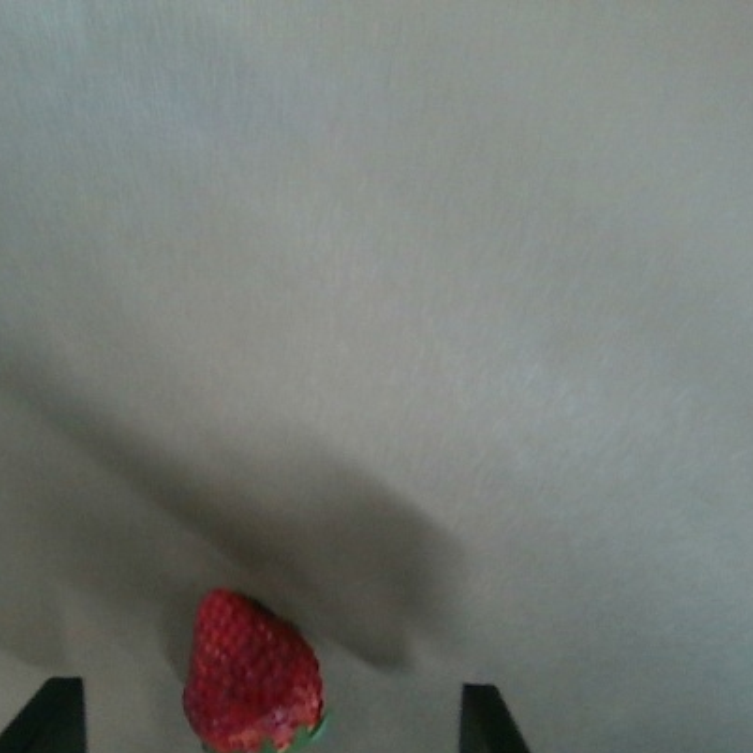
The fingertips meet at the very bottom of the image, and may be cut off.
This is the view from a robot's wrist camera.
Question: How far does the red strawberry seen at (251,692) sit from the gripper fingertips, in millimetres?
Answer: 16

